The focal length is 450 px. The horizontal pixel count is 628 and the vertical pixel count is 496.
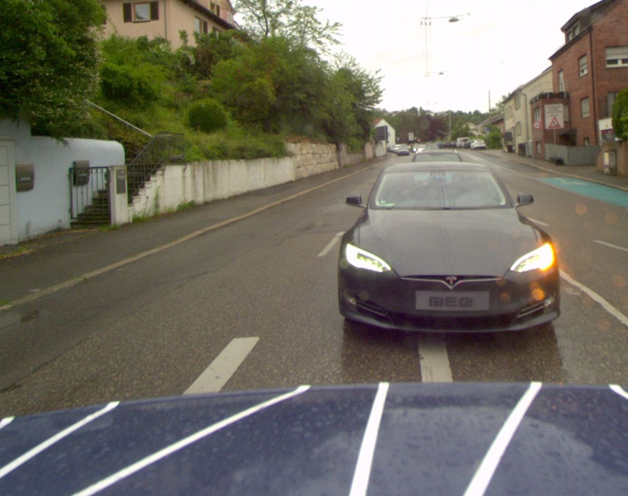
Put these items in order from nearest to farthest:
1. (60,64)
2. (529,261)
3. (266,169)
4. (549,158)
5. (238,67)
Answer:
(529,261) < (60,64) < (266,169) < (238,67) < (549,158)

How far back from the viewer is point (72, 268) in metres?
8.49

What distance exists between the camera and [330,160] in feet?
109

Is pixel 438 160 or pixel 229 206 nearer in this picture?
pixel 438 160

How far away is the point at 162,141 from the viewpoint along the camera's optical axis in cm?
1323

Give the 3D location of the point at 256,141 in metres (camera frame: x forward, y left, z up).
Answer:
(19.68, 2.41, 4.67)

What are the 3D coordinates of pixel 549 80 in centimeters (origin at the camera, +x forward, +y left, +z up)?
(3822, -2264, 1578)

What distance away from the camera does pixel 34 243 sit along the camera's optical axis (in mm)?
11026

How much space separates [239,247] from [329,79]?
24.3 m

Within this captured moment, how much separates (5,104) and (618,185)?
18925 mm

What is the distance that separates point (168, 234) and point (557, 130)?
29782 millimetres

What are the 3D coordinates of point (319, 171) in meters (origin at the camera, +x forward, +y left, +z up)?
(29.51, -0.50, 5.07)

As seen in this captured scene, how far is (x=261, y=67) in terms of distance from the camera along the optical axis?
872 inches

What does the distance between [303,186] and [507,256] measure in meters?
18.4

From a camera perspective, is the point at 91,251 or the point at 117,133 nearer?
the point at 91,251

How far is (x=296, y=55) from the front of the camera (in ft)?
91.2

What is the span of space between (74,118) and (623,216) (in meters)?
12.7

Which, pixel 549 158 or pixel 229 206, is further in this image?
pixel 549 158

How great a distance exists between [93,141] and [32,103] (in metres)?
3.52

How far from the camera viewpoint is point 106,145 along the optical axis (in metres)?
13.2

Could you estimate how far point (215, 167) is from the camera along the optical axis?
1608cm

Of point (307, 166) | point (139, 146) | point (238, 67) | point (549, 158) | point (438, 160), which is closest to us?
point (438, 160)

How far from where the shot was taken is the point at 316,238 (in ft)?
31.5
